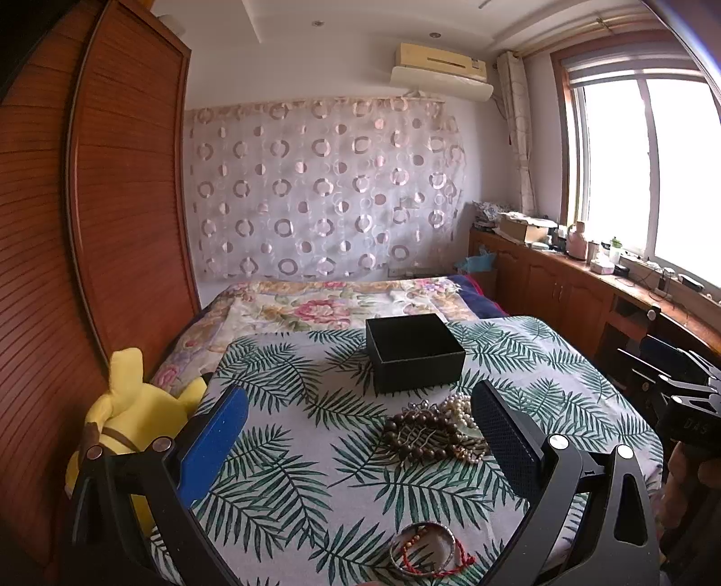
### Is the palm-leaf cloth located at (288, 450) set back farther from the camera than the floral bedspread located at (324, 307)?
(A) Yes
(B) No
(B)

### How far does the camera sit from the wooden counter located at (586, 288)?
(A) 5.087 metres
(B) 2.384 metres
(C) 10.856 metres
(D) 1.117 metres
(D)

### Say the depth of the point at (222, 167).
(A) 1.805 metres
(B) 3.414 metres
(A)

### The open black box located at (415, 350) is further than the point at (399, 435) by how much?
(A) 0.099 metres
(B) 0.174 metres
(B)

